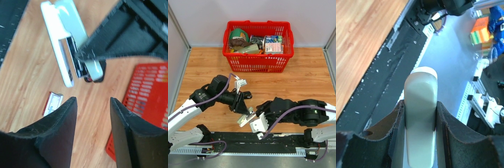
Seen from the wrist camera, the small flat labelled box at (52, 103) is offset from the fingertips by eleven centimetres left.
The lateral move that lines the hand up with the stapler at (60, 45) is three centimetres left.
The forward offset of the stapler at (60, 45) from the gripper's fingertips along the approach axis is six centimetres.
